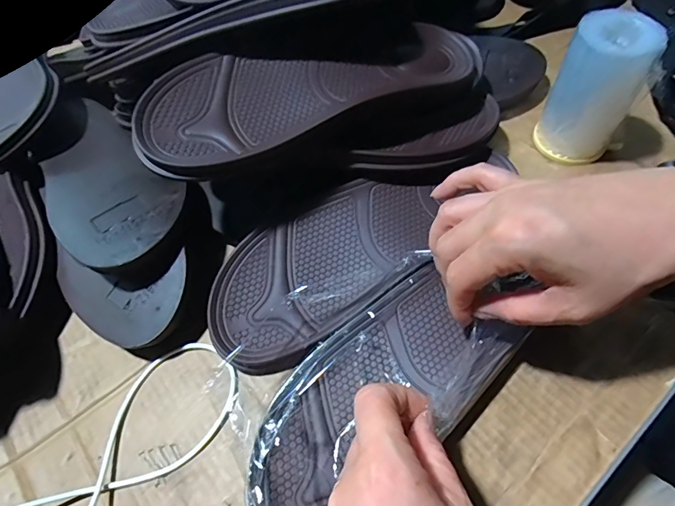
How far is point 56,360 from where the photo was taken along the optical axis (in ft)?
1.08

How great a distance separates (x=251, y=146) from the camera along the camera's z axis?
29.3cm

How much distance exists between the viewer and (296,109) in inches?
12.24

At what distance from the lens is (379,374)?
28.9 centimetres

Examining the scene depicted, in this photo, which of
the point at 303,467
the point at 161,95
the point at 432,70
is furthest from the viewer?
the point at 432,70

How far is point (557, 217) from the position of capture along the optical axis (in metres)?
0.20

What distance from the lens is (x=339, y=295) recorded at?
31.9 cm

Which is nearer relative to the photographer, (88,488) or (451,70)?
(88,488)

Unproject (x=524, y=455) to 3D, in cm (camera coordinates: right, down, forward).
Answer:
(11.5, 12.5, 26.6)

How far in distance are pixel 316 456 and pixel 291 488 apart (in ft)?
0.07

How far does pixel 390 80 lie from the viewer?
329 mm

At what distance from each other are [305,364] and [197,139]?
6.63 inches

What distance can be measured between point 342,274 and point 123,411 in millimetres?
184

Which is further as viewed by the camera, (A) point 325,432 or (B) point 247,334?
(B) point 247,334

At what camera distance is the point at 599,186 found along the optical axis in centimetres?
21.0

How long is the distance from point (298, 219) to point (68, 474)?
0.771 ft

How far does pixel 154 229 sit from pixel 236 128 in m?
0.09

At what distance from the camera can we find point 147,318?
1.004 ft

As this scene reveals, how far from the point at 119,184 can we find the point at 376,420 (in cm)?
28.0

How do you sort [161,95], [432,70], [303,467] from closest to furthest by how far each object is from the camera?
[303,467]
[161,95]
[432,70]

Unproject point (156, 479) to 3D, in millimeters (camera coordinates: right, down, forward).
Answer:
(-117, 147, 280)

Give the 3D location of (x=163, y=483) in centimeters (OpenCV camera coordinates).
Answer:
(-11.2, 14.9, 27.9)

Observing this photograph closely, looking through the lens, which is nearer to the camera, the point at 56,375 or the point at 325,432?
the point at 325,432
